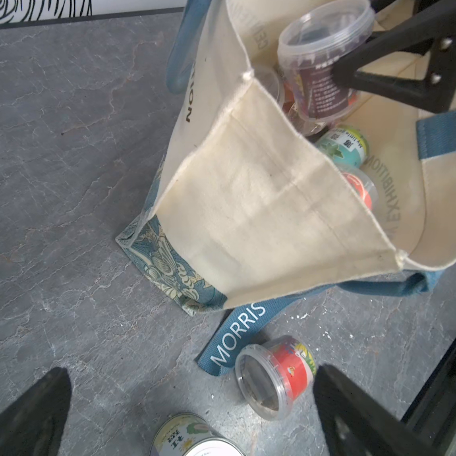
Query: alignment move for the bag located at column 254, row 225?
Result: 4.0 centimeters to the right, 1.2 centimeters up
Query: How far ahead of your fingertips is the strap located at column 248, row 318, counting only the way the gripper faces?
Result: About 18.4 centimeters
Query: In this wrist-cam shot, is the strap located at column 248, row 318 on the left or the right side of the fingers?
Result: Right
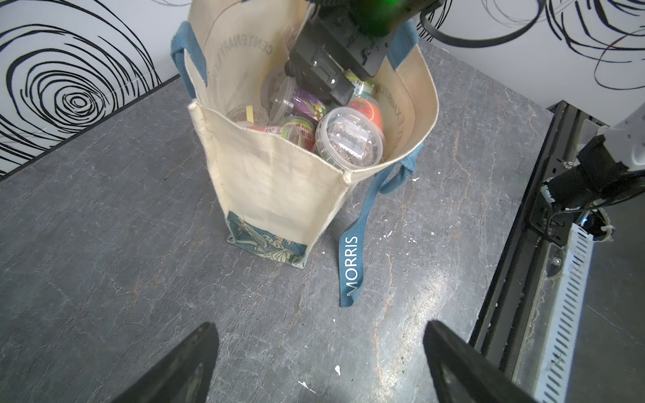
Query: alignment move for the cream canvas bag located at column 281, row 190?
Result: 3.5 centimeters to the left, 0.7 centimeters up
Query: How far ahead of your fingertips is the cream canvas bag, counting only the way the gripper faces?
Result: About 12.2 centimeters
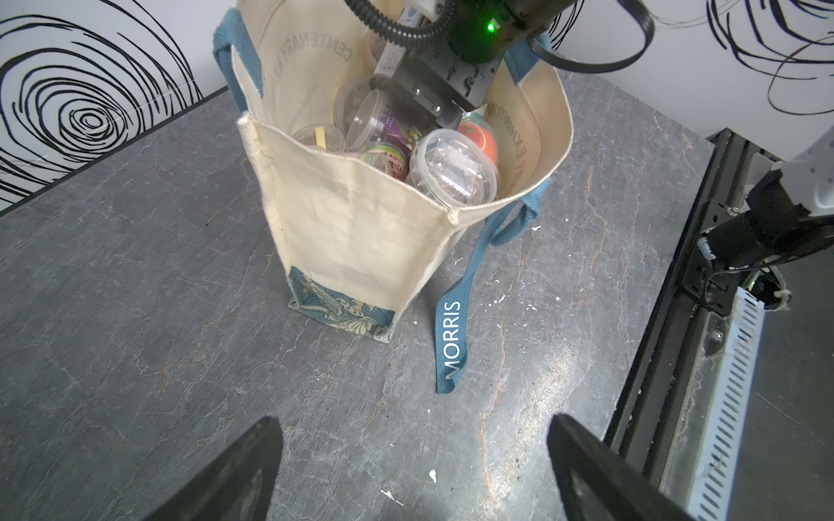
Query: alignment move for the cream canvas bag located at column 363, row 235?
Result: 3.4 centimeters to the left, 1.6 centimeters up
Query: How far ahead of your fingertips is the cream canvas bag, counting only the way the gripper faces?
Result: About 11.7 centimeters
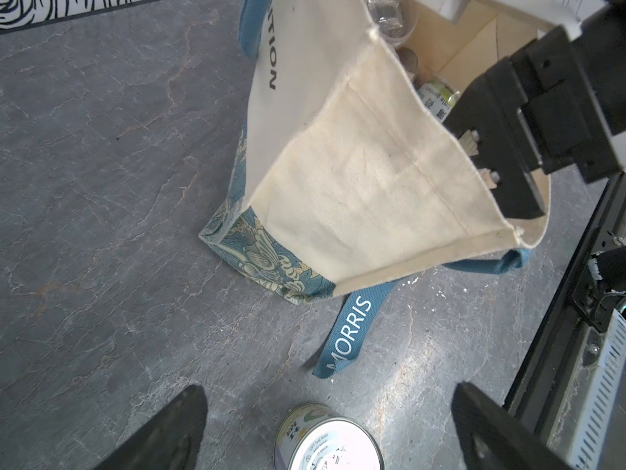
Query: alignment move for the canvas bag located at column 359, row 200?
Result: 1.7 centimeters to the right, 4.0 centimeters up
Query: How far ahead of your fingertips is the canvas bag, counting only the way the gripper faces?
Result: About 8.3 centimeters
